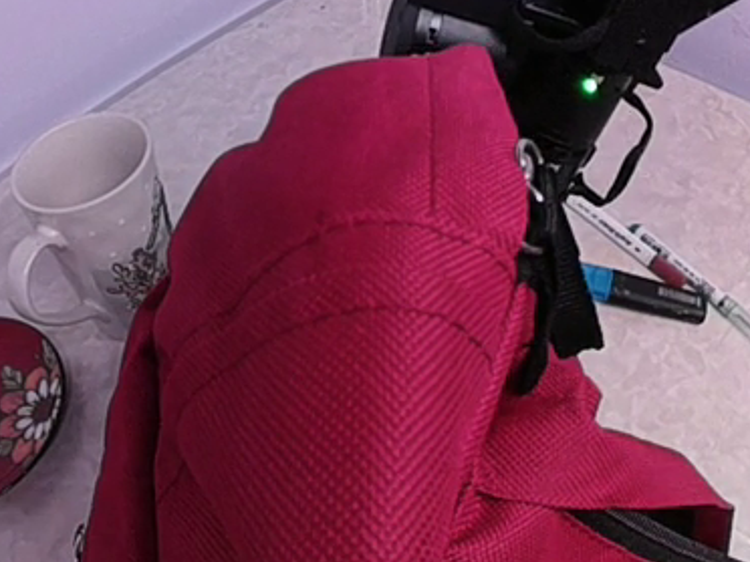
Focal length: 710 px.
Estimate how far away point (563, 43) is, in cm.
29.5
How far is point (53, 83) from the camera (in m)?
0.655
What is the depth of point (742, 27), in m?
0.650
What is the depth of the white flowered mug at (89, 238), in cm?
46.9
